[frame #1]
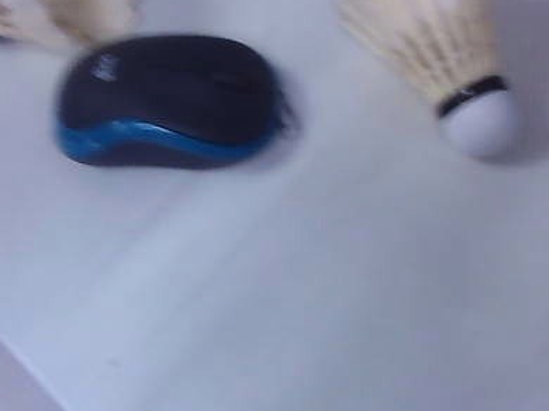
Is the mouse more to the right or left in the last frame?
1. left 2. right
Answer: 1
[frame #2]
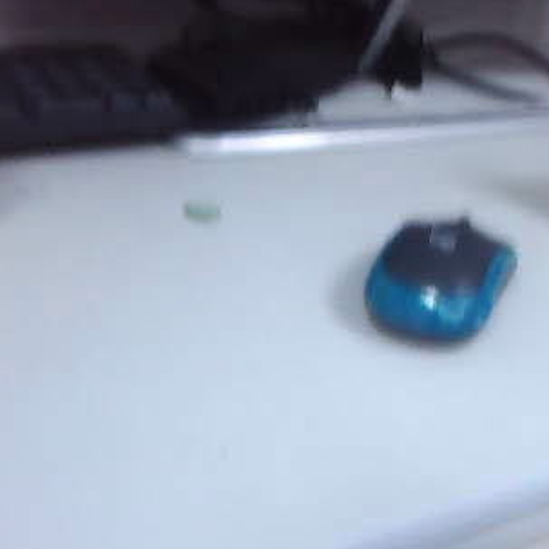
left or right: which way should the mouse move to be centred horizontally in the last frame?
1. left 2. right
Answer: 1
